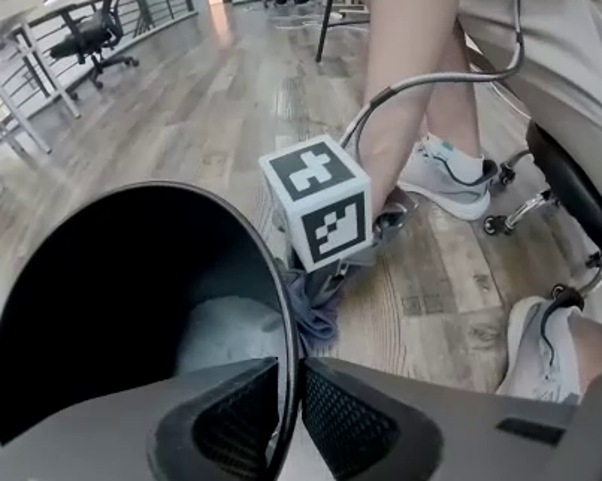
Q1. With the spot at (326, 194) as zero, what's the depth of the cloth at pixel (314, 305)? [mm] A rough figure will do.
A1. 134 mm

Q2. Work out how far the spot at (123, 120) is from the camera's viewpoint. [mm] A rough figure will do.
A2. 756 mm

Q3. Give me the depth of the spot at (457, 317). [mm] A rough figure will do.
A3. 317 mm

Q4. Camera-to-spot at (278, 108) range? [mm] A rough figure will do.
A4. 655 mm

